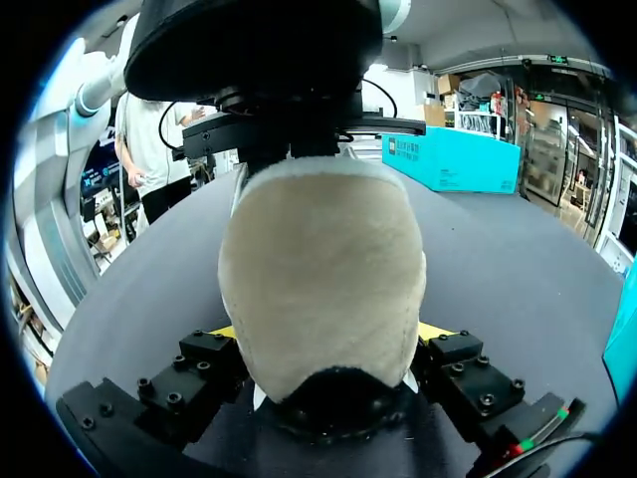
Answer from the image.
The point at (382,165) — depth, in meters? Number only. 0.630
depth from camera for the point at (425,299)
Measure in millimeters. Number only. 159
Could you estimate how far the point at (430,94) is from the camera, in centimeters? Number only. 361.2
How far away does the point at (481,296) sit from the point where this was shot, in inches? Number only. 5.9
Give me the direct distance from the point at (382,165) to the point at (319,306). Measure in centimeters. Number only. 65.8
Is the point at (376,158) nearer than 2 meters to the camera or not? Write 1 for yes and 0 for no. 1
